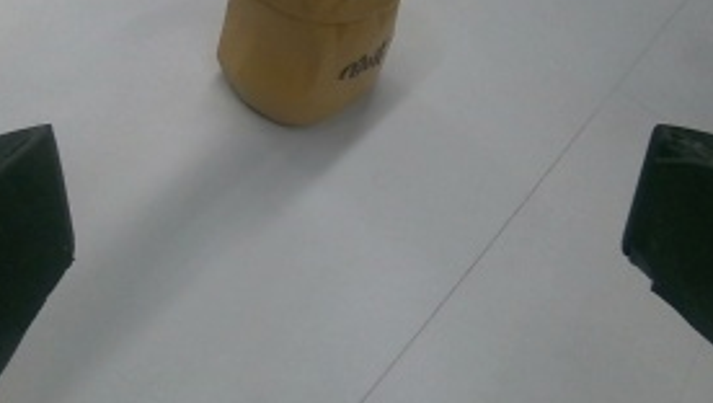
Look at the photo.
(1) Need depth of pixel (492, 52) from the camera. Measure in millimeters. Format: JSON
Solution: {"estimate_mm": 336}
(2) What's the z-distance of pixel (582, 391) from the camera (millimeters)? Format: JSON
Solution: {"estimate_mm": 223}
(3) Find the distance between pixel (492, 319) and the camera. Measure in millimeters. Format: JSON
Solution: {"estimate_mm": 232}
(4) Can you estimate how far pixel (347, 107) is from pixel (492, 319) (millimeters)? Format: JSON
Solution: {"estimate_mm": 124}
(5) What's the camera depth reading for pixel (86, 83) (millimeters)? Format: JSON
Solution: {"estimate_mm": 256}
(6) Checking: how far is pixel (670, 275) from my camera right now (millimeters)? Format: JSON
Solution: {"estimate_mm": 81}
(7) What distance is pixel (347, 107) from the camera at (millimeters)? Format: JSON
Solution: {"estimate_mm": 284}
